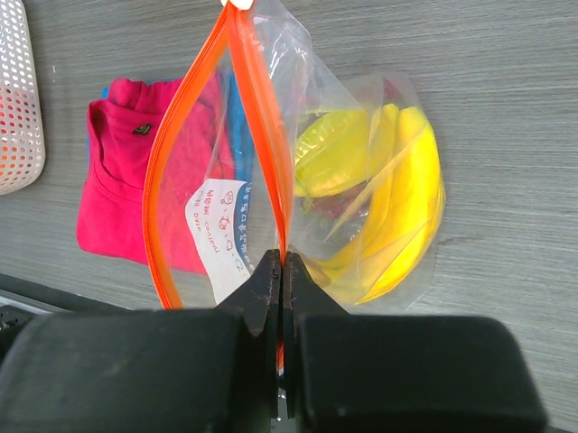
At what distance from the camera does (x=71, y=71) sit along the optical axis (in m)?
0.509

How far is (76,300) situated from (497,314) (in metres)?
0.555

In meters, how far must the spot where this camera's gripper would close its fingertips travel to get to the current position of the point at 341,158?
0.160

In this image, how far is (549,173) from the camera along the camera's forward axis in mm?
293

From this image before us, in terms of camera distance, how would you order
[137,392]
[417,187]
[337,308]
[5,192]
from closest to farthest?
[137,392] → [337,308] → [417,187] → [5,192]

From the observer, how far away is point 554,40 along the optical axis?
288 millimetres

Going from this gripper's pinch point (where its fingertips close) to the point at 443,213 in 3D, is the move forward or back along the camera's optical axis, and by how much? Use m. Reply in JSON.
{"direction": "forward", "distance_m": 0.177}

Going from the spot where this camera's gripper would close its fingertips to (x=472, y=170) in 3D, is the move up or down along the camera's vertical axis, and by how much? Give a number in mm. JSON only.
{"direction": "up", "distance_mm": 59}

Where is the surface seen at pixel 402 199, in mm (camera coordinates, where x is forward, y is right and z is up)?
(288, 91, 13)

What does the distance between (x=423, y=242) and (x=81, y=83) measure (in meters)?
0.507

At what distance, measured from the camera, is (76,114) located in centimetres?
50.9

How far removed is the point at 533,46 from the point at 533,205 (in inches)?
5.25

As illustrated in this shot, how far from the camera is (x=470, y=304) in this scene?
32.1 cm

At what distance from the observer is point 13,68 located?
0.492m

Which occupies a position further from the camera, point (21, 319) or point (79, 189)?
point (21, 319)

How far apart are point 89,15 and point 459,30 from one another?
0.481m

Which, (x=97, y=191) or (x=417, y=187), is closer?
(x=417, y=187)

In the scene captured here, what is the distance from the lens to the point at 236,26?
0.152 metres

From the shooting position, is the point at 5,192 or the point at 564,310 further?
the point at 5,192

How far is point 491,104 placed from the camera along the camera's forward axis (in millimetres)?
307

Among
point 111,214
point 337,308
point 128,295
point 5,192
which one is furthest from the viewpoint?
point 5,192

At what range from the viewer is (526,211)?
0.301 m

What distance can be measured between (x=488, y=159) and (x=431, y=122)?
60 mm

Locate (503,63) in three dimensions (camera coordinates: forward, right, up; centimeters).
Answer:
(30.3, 18.4, 13.2)

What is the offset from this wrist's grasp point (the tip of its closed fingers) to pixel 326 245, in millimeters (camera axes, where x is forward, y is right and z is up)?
(166, 35, -8)

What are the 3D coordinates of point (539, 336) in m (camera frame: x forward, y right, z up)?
(0.302, 0.215, -0.104)

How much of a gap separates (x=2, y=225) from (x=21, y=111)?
0.217 meters
